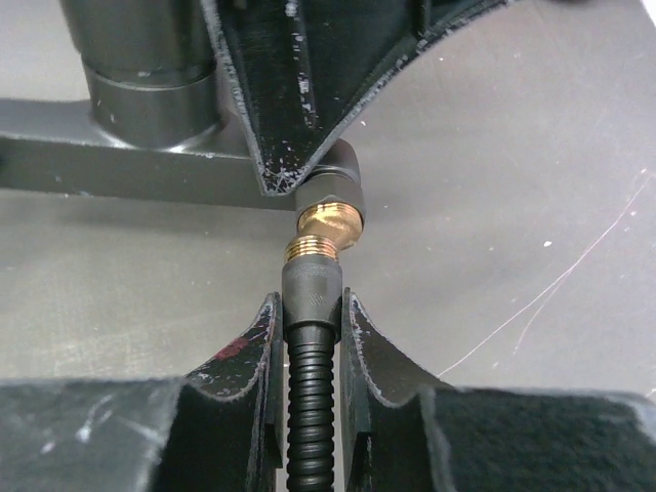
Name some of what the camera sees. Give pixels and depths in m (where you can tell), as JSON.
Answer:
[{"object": "ribbed hose", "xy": [311, 411], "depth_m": 0.115}, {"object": "brass thread", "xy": [319, 246]}]

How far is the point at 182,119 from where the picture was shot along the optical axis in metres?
0.151

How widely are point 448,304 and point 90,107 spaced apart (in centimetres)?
21.3

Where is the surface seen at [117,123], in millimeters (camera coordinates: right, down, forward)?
(-77, -46, 146)

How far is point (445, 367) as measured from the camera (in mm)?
236

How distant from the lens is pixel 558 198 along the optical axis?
31.5 cm

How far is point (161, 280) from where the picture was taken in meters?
0.204

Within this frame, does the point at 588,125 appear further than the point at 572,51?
No

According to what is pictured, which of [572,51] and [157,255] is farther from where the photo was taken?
[572,51]

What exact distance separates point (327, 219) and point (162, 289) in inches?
4.05

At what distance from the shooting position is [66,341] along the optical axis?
18.2cm

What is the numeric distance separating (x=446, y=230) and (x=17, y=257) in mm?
242

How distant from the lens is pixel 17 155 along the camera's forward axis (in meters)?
0.148

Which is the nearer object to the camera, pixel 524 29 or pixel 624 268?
pixel 624 268

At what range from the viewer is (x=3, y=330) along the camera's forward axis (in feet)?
0.579

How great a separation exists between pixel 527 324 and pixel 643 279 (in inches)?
5.09

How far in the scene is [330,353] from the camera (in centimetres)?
12.6

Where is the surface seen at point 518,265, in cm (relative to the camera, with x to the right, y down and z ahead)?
(13.3, 1.2, 27.9)
